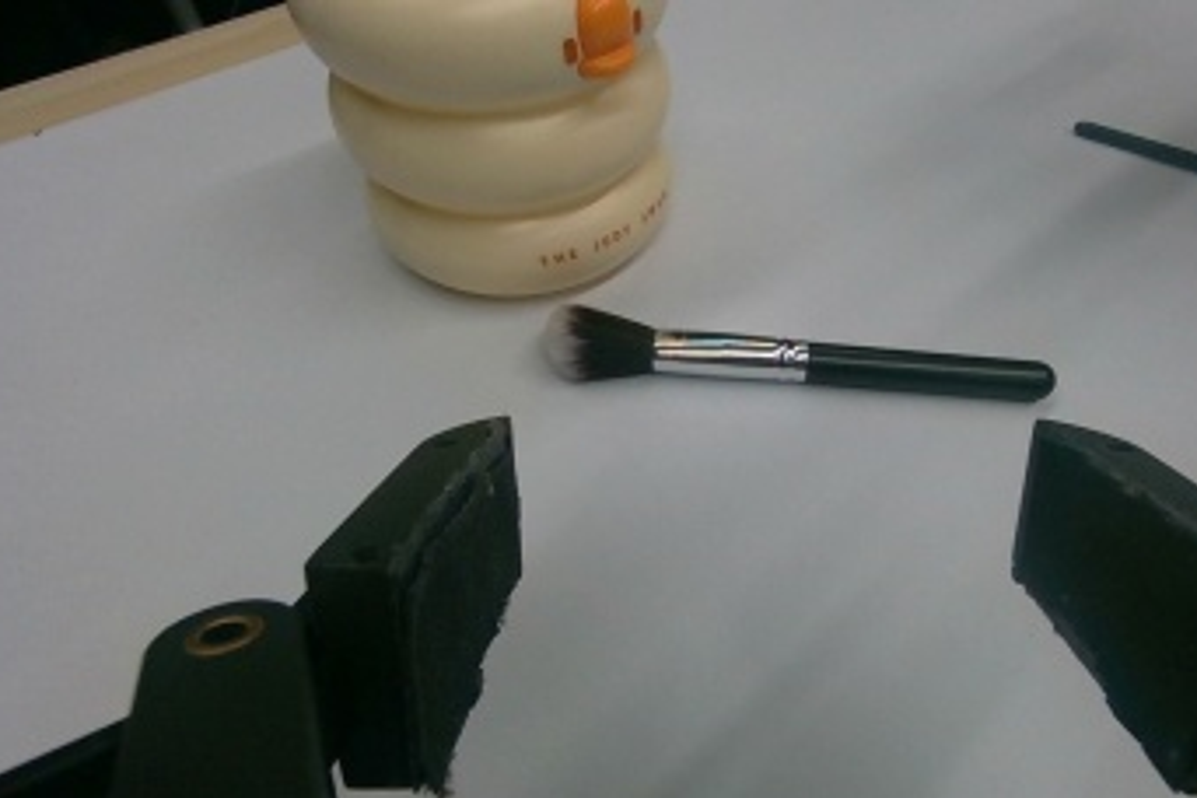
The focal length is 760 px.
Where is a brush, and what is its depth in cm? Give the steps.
Position in the image: (603, 344)
Endpoints: (547, 341), (1046, 365)
Size in pixels = √((1046 − 547)² + (365 − 341)²) = 500 px
True size ≈ 14.9 cm
Depth = focal length × true size ÷ size in pixels = 760 × 14.9 ÷ 500 = 22.6 cm
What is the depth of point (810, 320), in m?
0.249
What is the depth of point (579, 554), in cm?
19.5
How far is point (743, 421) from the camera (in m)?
0.223
